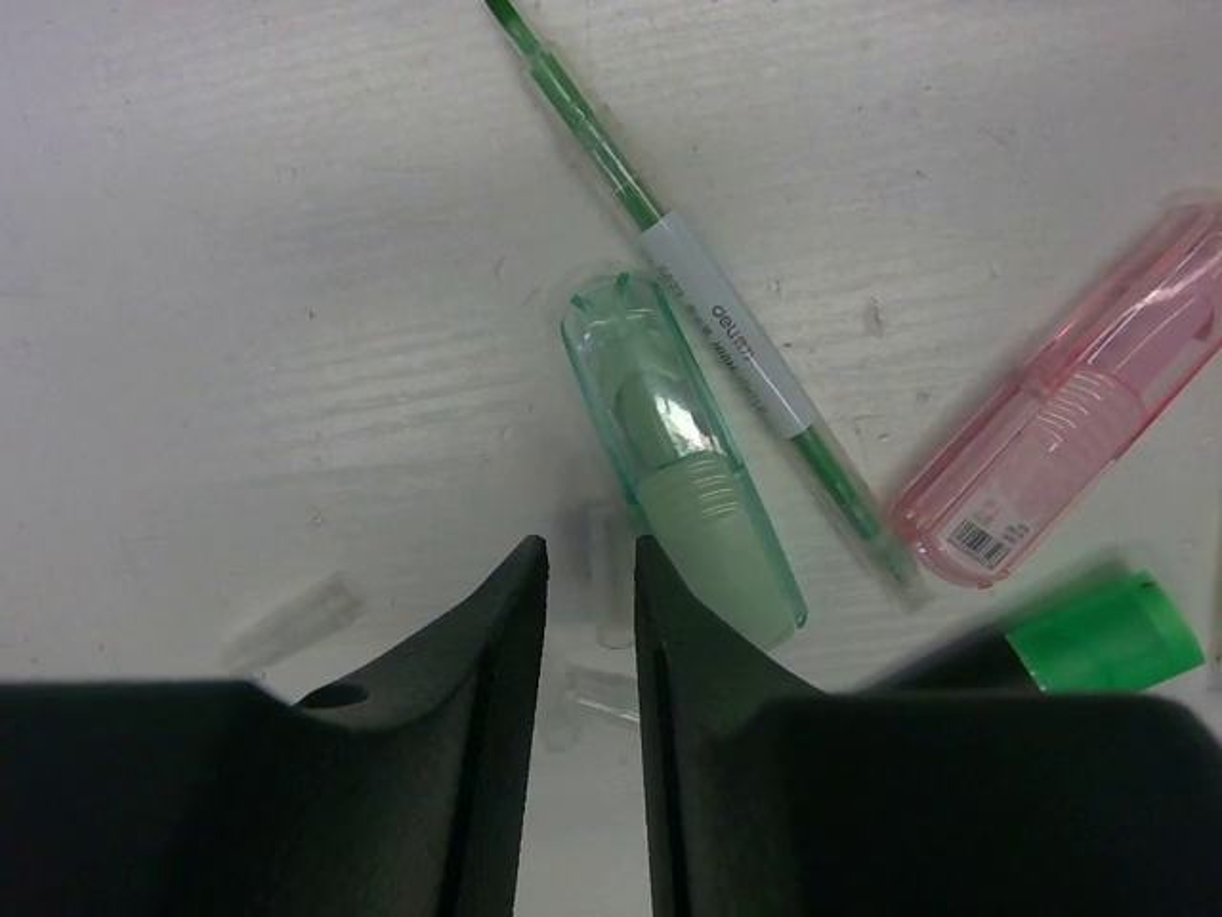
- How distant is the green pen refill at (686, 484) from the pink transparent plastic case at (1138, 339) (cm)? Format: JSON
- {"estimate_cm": 8.9}
